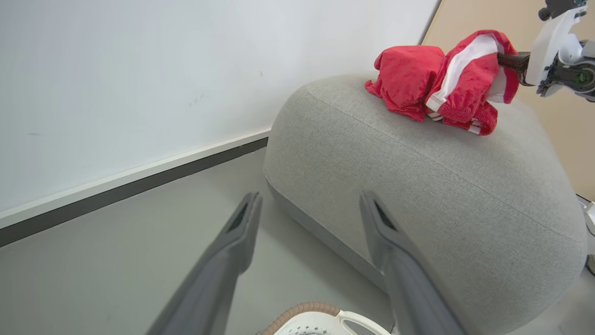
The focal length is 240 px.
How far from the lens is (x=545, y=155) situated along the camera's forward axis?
15.97 inches

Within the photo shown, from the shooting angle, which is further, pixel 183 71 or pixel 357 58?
pixel 357 58

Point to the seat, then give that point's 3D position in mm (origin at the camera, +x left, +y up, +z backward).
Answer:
(433, 203), at (-207, -54, -357)

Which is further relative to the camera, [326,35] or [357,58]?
[357,58]

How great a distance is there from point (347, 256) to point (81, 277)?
48.4cm

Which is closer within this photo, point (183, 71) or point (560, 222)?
point (560, 222)

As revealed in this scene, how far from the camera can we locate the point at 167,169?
60.0 cm

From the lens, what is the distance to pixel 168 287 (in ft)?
1.424

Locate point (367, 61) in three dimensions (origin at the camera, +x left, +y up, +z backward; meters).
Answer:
(-0.323, 0.484, -1.125)

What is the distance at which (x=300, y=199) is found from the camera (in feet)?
1.660

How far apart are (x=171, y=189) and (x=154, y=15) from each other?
15.29 inches

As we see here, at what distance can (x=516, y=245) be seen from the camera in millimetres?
305

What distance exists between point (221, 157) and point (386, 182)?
1.639 feet

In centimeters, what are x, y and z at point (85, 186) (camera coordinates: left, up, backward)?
(41.4, -3.8, -47.1)

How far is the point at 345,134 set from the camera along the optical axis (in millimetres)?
429

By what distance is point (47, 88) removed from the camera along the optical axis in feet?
1.183

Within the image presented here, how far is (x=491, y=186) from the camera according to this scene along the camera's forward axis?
332mm

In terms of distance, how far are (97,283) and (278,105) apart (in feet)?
2.114
